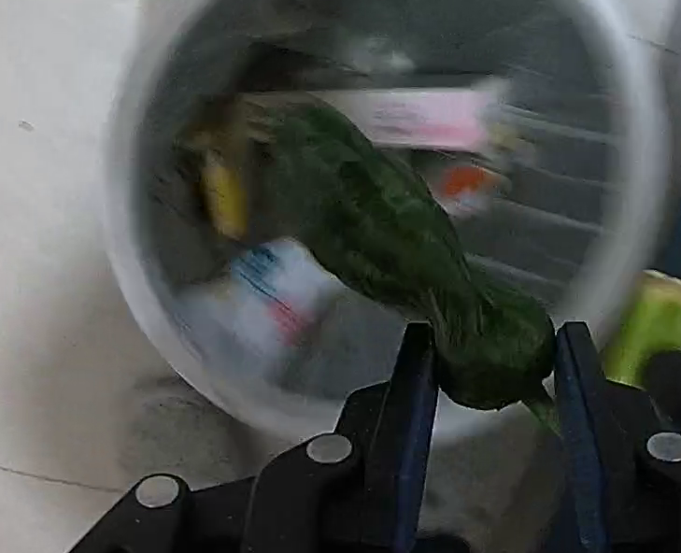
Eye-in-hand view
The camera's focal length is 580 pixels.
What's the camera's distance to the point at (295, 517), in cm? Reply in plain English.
7.2 centimeters or so.
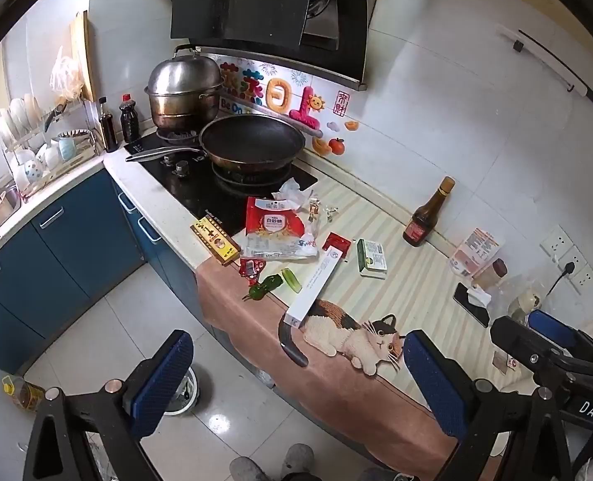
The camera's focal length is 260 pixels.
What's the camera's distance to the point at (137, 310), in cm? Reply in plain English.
113.9 centimeters or so.
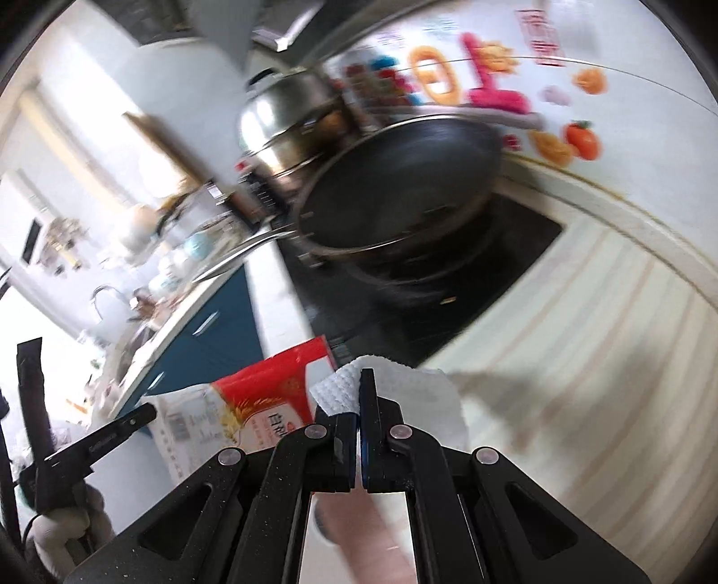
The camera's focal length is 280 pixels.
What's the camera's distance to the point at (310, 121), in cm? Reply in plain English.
48.6 centimeters or so.
